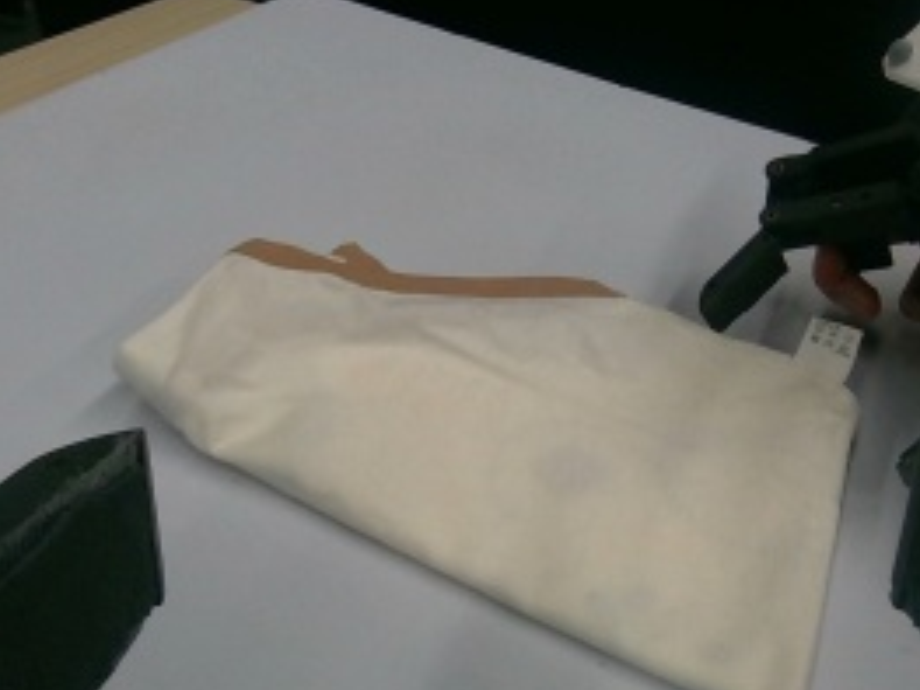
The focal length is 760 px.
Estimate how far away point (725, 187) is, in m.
0.422
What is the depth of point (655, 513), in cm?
24.8
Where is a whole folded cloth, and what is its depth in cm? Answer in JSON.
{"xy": [501, 443], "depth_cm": 26.0}
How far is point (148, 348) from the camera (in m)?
0.244
